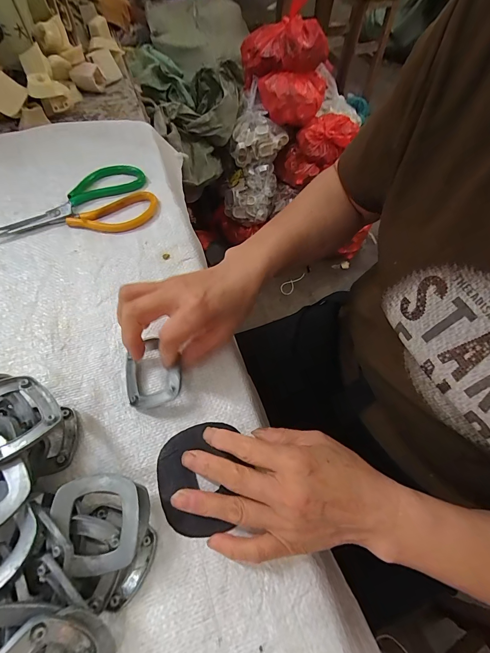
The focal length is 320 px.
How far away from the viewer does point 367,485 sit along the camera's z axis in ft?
0.76

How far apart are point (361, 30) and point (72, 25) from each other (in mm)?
1733

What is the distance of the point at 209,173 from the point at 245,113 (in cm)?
24.3

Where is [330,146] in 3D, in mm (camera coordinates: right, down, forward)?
(284, -602, 1067)

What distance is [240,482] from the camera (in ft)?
0.74

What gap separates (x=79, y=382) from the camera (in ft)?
0.98

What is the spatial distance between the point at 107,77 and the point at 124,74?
1.90 inches

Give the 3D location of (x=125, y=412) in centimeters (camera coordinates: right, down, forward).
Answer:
(-10.8, 7.8, 28.8)

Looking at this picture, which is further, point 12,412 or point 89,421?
point 89,421

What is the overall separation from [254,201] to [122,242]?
2.947 ft

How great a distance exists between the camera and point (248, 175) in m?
1.15

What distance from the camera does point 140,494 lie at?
0.770ft

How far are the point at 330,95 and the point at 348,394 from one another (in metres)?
1.24

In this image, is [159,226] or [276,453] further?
[159,226]

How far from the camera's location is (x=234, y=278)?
0.28 m

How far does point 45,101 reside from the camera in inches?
18.43

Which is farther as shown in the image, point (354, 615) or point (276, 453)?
point (354, 615)

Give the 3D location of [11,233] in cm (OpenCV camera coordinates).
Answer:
(-27.8, -11.0, 38.1)

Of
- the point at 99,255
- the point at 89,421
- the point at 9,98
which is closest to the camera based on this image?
the point at 89,421

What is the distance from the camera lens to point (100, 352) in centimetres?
31.5

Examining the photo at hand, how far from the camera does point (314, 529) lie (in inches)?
8.68

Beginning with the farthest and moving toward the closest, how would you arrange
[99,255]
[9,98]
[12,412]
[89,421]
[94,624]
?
[9,98] → [99,255] → [89,421] → [12,412] → [94,624]

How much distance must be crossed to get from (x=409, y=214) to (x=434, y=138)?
52 millimetres
